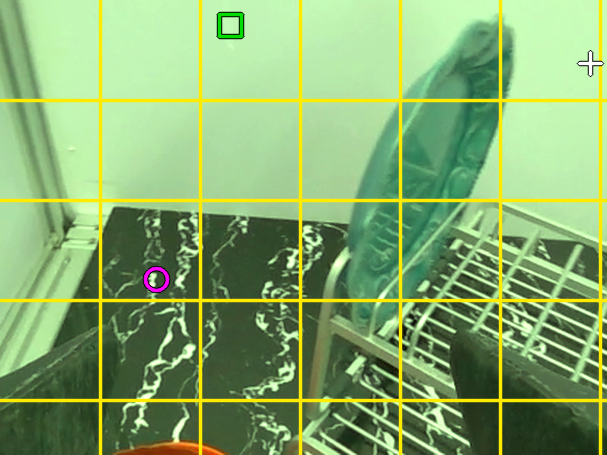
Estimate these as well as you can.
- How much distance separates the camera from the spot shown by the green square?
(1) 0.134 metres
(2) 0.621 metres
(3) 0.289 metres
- 2
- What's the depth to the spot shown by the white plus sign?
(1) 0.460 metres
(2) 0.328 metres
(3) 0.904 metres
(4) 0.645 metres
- 4
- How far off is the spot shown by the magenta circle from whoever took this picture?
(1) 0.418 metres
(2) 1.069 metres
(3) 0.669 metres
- 3
